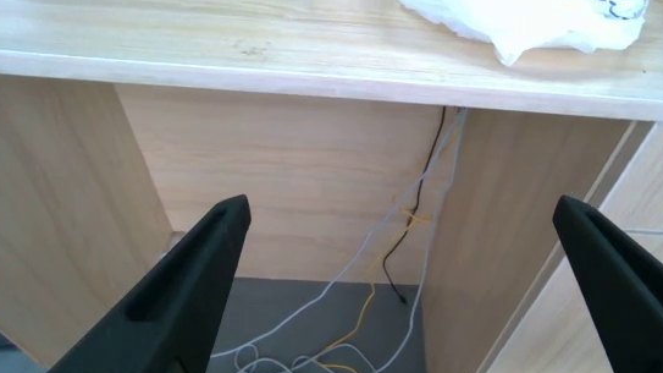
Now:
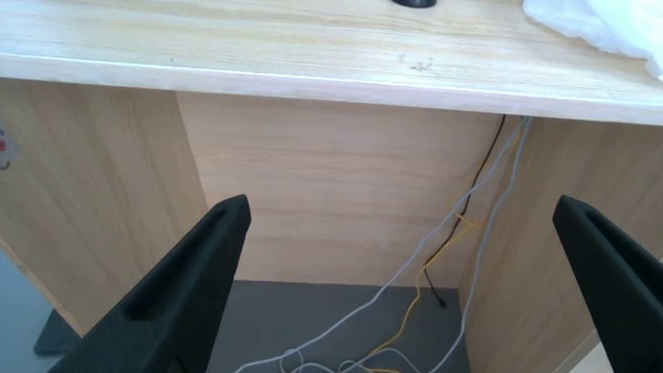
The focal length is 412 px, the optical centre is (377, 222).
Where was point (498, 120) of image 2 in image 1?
[439, 112]
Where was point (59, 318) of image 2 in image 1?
hidden
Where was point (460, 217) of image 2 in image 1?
[410, 212]
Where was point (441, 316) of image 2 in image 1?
[400, 312]
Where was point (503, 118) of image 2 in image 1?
[443, 110]
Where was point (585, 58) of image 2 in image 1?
[436, 42]
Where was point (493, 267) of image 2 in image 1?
[443, 262]
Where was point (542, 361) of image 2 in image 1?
[474, 355]
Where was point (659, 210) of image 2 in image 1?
[553, 200]
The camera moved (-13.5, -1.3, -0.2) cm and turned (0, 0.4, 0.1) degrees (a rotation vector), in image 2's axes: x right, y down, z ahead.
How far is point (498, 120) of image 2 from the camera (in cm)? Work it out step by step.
Same point in image 1: (439, 112)
Lens distortion: small
Corrected for the turn = (439, 112) rotated by (0, -0.4, -0.1) degrees = (436, 112)
Disparity in x = 436 - 498 = -62 px
Pixels from centre = 436 - 377 = 59 px
Depth = (focal length * move right - pixels from centre * move ahead) / disparity = (412 * (-13.5) - 59 * (-0.2)) / (-62) = (-5562 - (-11.8)) / (-62) = -5550.2 / (-62) = 89.5 cm
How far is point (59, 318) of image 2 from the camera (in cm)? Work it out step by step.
Same point in image 1: hidden, so can't triangulate
Depth by eye: about 110.8 cm
